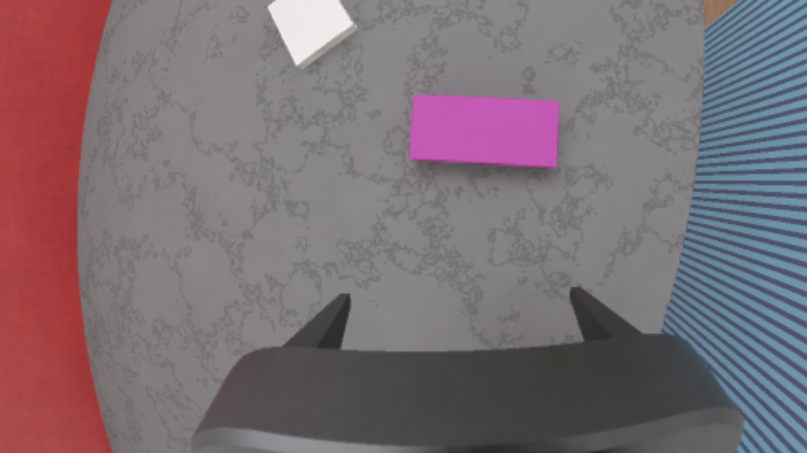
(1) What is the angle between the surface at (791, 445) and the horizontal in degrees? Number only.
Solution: 90
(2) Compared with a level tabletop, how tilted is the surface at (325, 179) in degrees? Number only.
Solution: 0
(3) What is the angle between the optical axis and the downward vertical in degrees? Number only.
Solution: 17
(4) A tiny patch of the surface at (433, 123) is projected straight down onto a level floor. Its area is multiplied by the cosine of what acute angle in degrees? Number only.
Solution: 0
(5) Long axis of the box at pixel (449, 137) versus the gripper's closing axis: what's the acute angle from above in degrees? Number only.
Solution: 5
